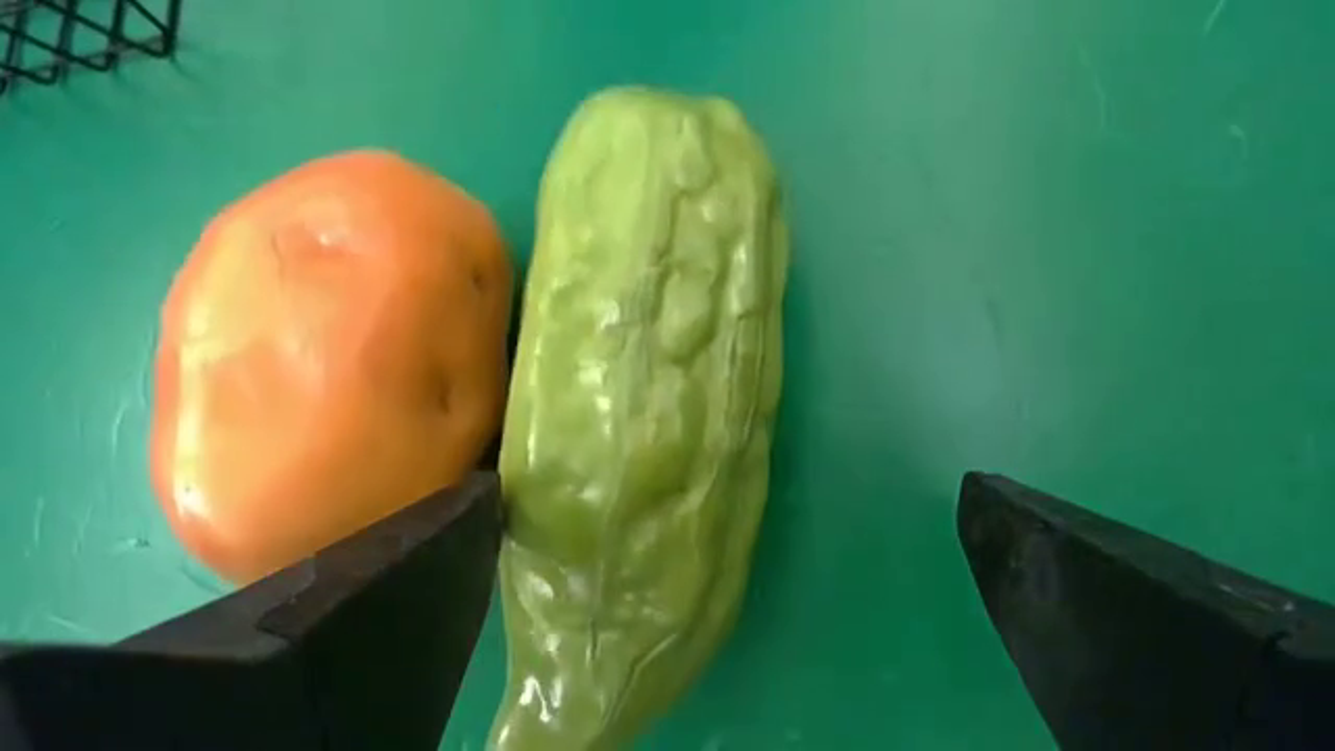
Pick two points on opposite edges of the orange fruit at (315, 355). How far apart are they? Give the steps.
True size ≈ 7.3 cm
Edge pixels: (150, 438), (508, 259)
Size in the image = sqrt((508 - 150)^2 + (438 - 259)^2) = 400 px
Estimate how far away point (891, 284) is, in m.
0.142
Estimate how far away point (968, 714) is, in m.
0.124
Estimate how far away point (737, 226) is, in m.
0.112
